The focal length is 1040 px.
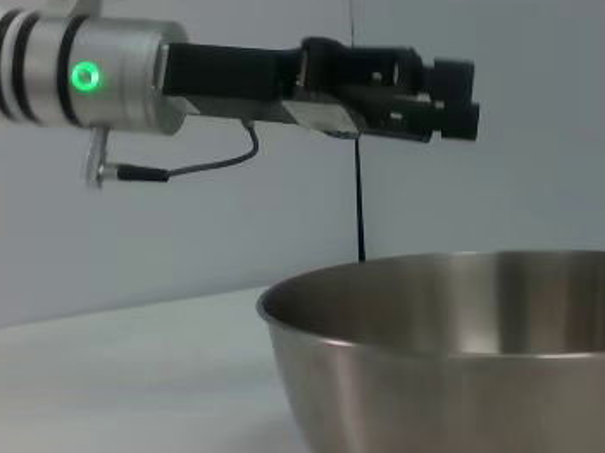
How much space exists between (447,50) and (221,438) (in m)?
0.47

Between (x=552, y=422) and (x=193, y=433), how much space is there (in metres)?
0.27

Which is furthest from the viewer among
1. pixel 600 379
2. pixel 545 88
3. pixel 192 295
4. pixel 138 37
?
pixel 192 295

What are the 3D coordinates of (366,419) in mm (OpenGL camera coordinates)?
(24, -72, -388)

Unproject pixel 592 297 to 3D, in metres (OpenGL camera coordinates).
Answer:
(0.146, -0.036, -0.520)

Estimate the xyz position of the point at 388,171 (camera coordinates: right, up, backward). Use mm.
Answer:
(85, 54, -1022)

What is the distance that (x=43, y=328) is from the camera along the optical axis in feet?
2.85

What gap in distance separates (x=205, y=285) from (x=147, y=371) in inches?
10.24

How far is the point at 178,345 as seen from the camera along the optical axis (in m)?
0.79

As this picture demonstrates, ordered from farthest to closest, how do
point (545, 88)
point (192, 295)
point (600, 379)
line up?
1. point (192, 295)
2. point (545, 88)
3. point (600, 379)

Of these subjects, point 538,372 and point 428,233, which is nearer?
point 538,372

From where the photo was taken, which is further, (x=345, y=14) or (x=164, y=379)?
(x=345, y=14)

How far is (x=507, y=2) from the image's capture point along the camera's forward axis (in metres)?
0.83

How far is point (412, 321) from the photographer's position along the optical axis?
54.2 centimetres

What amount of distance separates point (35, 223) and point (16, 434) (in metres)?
0.31

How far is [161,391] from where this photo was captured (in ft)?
2.18

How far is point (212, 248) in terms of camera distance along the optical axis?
0.97m

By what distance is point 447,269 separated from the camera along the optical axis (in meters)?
0.55

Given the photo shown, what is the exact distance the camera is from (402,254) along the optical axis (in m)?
1.02

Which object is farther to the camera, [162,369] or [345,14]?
[345,14]

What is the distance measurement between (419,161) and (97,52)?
0.50 m

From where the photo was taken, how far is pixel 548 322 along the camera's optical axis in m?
0.53
